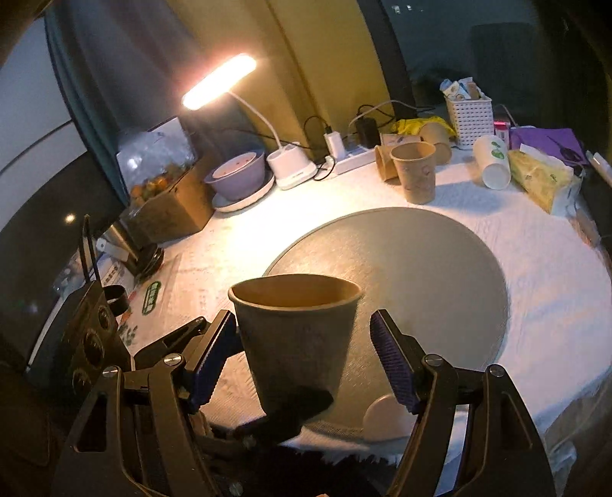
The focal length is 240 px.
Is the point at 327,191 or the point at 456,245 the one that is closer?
the point at 456,245

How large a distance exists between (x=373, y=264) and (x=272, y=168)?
0.382 m

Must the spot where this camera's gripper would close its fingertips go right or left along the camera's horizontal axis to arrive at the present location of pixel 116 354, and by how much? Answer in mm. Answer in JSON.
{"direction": "left", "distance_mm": 120}

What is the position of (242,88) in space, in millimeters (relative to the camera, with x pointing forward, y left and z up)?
(425, 136, 362)

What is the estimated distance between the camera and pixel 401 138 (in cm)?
40.8

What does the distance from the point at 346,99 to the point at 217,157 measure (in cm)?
39.8

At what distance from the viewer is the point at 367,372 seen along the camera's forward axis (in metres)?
0.187

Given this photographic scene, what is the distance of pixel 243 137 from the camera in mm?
553

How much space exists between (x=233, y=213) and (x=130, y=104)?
0.495 metres

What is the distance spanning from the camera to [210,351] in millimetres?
80

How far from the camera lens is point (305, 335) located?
9.2cm

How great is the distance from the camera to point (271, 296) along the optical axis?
5.35 inches

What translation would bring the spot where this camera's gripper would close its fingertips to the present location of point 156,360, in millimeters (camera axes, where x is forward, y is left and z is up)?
(6, 110, -46)

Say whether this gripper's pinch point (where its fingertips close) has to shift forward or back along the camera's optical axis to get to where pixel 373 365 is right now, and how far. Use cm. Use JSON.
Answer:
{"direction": "forward", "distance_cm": 6.0}

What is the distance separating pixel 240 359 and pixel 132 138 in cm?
63.6

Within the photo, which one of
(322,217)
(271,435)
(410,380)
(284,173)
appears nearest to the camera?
(410,380)

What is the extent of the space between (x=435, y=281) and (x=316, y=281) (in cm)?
16.2

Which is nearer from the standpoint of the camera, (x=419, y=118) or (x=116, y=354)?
(x=116, y=354)

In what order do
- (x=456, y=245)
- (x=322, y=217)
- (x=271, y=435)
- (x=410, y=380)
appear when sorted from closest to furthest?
1. (x=410, y=380)
2. (x=271, y=435)
3. (x=456, y=245)
4. (x=322, y=217)

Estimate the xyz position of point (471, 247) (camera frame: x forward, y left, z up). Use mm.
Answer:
(234, -204, 2)

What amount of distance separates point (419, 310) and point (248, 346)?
179 millimetres

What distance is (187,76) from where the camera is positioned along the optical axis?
1.401ft

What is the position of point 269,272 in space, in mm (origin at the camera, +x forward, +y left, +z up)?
(341, 49, -33)

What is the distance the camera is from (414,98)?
478mm

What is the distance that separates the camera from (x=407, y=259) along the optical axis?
264mm

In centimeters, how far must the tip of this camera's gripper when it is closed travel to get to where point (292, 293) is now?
1.6

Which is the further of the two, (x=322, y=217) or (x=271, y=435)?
(x=322, y=217)
